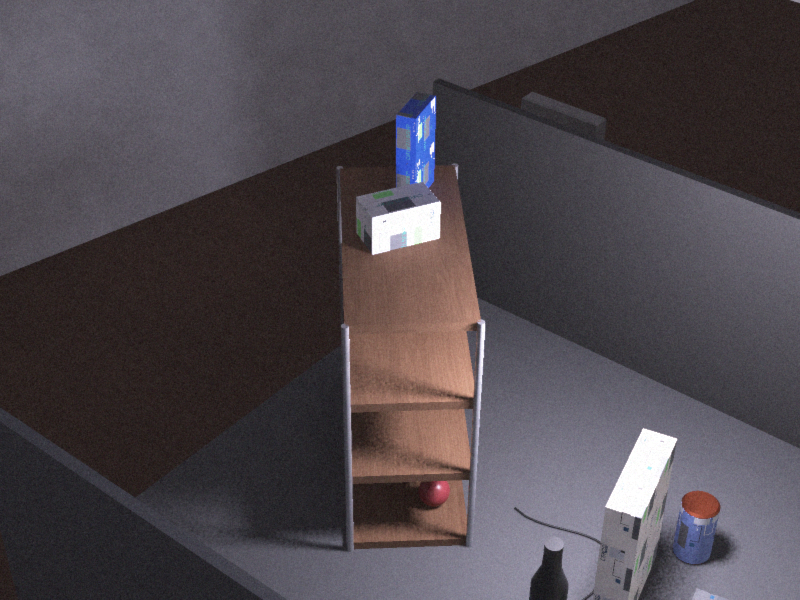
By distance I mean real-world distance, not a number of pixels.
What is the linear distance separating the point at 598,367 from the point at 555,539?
749mm

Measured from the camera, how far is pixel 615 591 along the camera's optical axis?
2.116 m

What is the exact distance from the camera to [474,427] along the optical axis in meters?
2.158

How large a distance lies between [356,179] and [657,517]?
2.583ft

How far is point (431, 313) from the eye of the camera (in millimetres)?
2050

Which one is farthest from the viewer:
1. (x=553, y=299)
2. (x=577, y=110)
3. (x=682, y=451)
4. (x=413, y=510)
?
(x=577, y=110)

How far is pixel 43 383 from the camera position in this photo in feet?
13.342

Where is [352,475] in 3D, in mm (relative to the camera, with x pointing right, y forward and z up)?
(-80, 2220, -296)

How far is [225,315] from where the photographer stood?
14.260 ft

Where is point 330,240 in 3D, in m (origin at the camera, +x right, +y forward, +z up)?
(-0.248, 4.700, 0.212)

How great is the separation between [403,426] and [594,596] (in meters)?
0.441

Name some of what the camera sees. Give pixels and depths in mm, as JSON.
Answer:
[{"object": "box", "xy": [397, 217], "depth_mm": 2152}]

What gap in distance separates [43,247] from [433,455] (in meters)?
2.691

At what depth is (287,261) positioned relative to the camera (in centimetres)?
459.5

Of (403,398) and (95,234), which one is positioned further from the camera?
(95,234)

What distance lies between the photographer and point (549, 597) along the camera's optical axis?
2.061 m

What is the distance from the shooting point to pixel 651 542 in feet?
7.210
